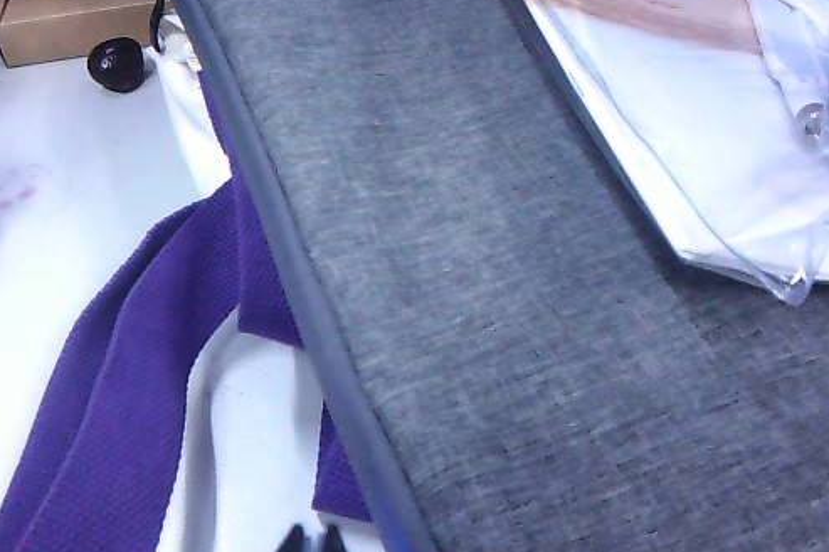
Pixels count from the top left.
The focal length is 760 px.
The black ball at pixel x=115, y=59 has a width of 2.8 cm.
Relative to the camera, the black ball at pixel x=115, y=59 sits at a depth of 41.0 cm.
